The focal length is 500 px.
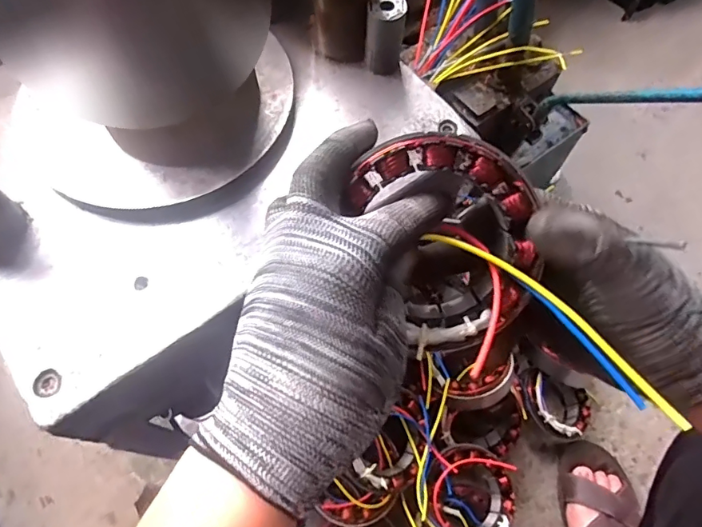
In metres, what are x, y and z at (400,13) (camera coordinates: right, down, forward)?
(0.047, -0.238, 0.464)

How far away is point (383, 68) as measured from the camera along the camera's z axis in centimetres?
51.4

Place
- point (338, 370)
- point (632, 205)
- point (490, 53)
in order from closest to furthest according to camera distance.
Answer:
1. point (338, 370)
2. point (490, 53)
3. point (632, 205)

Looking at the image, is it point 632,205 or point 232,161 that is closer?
point 232,161

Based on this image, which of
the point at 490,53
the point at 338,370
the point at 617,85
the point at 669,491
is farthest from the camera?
the point at 617,85

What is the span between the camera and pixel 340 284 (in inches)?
8.25

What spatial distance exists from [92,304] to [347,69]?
0.34m

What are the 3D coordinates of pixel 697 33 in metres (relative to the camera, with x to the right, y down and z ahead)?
(0.837, -0.556, 1.186)

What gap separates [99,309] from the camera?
42.3 centimetres

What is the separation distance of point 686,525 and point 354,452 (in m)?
0.34

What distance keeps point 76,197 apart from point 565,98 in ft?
1.73

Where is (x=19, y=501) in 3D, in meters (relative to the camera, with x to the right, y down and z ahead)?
(-0.494, 0.352, 0.746)

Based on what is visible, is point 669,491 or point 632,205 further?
point 632,205

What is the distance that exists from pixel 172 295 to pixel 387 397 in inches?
10.54

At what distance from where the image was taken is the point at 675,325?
0.770 feet

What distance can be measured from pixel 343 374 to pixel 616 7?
1355 millimetres

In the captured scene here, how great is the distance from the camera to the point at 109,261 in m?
0.44

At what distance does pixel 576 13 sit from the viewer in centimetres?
122.4

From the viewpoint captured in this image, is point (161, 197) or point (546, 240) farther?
point (161, 197)

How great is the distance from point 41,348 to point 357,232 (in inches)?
12.68

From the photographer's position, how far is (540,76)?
64.7 cm

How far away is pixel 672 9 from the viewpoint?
1242 mm

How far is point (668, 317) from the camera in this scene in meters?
0.23
